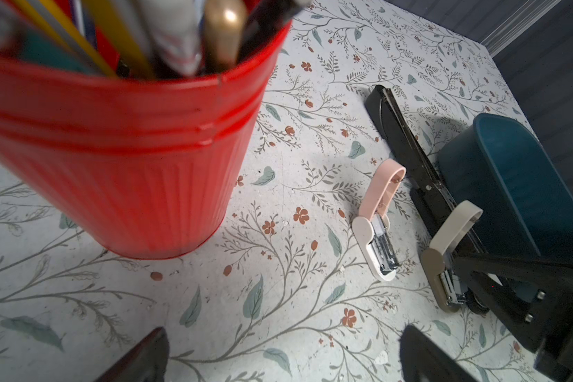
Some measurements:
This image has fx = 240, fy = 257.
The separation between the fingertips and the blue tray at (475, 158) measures 32.6 cm.
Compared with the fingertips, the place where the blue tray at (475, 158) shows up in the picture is higher.
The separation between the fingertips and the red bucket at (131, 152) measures 8.1 cm.
